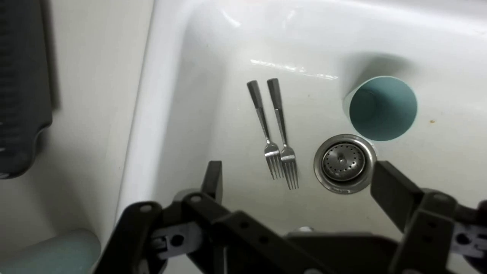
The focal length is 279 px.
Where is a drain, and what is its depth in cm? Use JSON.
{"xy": [344, 162], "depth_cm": 53.0}
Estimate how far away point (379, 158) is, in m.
0.517
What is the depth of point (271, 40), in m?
0.464
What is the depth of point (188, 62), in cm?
37.5
